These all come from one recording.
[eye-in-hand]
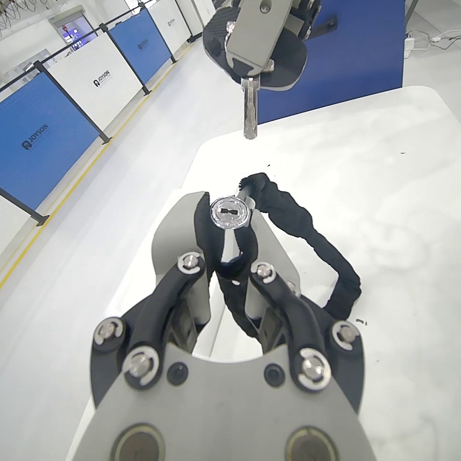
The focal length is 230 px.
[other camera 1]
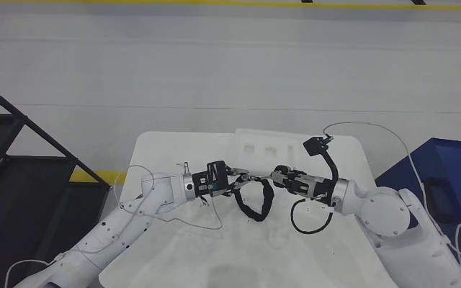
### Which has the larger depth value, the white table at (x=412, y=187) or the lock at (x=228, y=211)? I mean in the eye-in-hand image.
the white table

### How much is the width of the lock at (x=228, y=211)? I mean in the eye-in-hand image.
18 mm

